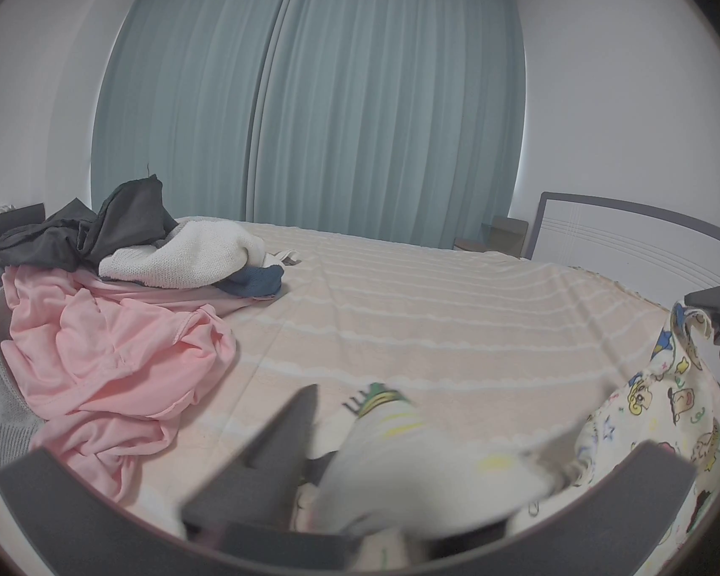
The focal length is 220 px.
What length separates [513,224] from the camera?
1250 millimetres

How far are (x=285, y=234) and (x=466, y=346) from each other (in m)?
0.75

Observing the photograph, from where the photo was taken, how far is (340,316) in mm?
327

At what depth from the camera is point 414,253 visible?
0.86 meters

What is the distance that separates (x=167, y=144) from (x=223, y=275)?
5.275 feet

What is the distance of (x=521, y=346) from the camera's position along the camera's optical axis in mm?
314

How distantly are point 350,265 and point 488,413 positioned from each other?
0.46m

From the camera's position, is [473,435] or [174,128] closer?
[473,435]

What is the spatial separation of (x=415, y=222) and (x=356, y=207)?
38.6 centimetres

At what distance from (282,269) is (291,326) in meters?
0.10

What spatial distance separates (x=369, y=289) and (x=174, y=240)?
341mm

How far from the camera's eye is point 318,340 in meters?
0.27

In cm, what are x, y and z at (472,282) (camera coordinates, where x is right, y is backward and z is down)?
(33.5, -61.1, -1.3)

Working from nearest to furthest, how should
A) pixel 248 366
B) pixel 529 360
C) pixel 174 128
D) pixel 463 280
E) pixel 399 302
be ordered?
pixel 248 366 < pixel 529 360 < pixel 399 302 < pixel 463 280 < pixel 174 128

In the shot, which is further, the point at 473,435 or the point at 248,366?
the point at 248,366

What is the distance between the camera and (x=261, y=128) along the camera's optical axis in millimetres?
988

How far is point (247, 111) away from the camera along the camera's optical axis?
0.94 meters

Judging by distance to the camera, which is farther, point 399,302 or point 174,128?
point 174,128

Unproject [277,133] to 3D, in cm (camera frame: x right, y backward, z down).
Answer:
(-47.2, -103.1, -89.6)

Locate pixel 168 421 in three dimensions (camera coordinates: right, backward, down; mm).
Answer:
(-138, -111, 102)

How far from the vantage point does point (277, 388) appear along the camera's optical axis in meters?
0.18

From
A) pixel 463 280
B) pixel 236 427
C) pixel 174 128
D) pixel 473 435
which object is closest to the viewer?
pixel 236 427

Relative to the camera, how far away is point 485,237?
1462 millimetres
